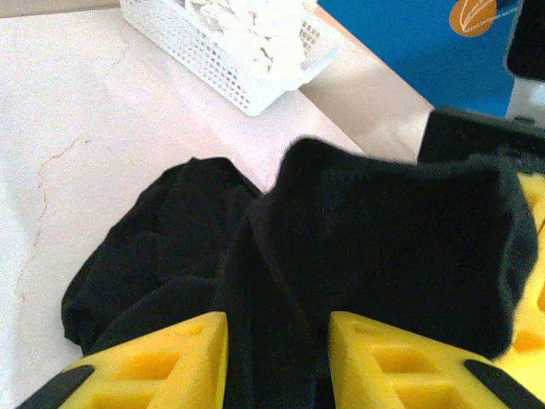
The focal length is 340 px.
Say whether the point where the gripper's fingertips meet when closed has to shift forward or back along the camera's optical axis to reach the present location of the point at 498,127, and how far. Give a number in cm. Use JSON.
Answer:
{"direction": "forward", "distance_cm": 2.8}

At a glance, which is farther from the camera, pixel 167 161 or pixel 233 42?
pixel 233 42

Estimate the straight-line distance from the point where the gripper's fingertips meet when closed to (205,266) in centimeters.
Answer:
25.1

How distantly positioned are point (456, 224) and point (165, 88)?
50.7 cm

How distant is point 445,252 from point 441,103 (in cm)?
58.6

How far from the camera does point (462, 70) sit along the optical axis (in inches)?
21.17

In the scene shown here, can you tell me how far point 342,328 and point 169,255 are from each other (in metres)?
0.278

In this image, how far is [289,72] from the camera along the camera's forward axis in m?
0.553

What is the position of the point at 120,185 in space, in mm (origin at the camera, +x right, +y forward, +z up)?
(-178, 390, 22)

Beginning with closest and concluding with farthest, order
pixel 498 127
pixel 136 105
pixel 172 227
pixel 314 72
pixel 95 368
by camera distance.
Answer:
pixel 95 368 → pixel 498 127 → pixel 172 227 → pixel 136 105 → pixel 314 72

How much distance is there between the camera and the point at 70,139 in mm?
393

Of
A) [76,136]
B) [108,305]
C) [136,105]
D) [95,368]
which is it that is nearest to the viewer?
[95,368]

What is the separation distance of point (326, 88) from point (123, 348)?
0.683 meters

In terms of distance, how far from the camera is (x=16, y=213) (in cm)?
32.6

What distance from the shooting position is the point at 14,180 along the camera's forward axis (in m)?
0.341

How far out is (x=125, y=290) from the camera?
293 mm

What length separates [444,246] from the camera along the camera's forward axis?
0.272ft

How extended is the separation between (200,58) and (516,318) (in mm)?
527

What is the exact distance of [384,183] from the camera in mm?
78

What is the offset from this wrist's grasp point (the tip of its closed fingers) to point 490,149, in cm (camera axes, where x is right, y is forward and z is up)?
(8.1, 3.2, 5.6)

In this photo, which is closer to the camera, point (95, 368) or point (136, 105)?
point (95, 368)

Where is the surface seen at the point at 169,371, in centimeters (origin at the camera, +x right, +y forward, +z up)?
(-2.2, 7.2, -3.6)

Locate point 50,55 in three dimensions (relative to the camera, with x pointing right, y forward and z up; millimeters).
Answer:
(-298, 445, 199)

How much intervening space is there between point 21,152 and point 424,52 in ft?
1.952

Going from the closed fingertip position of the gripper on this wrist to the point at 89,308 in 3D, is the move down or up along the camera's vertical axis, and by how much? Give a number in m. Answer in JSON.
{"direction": "down", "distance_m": 0.052}

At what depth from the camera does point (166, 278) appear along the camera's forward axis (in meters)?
0.313

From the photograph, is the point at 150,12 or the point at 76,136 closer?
the point at 76,136
